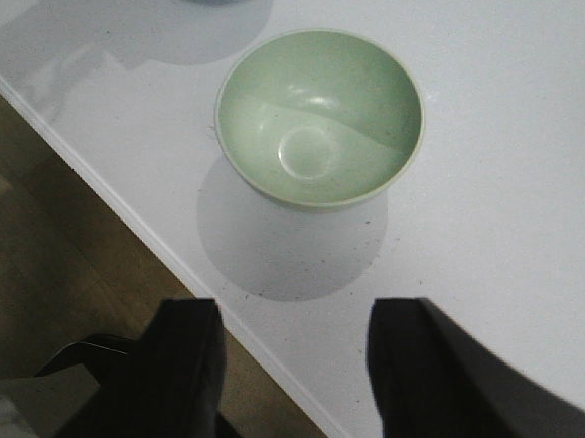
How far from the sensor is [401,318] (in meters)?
0.10

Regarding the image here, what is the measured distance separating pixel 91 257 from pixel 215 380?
1.16 meters

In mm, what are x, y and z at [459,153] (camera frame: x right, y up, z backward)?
(125, 49, -375)

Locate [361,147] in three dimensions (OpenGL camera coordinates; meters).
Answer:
(0.050, 0.052, -0.357)

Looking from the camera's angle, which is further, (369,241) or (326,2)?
(326,2)

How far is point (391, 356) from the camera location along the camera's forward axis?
93mm

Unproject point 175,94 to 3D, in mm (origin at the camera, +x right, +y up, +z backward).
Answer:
(-93, 100, -392)

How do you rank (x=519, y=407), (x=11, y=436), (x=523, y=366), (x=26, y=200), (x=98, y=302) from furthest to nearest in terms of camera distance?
(x=26, y=200), (x=98, y=302), (x=11, y=436), (x=523, y=366), (x=519, y=407)

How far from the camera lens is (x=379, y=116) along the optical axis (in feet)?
1.13

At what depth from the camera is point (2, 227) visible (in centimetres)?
119.8

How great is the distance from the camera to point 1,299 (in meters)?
1.13

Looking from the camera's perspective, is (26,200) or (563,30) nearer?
(563,30)

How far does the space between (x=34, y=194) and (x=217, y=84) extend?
1015 millimetres

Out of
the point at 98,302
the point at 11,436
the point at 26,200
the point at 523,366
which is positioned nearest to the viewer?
the point at 523,366

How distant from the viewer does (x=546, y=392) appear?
0.08 metres

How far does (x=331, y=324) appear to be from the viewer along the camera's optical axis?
0.33m

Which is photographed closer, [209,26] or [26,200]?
[209,26]

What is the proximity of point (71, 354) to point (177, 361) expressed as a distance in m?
0.99

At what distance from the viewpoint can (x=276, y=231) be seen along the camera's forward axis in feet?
1.15

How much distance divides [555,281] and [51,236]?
3.727 feet

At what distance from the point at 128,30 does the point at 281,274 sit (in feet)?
0.81

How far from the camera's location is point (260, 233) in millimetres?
350

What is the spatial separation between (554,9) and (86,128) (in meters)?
0.40
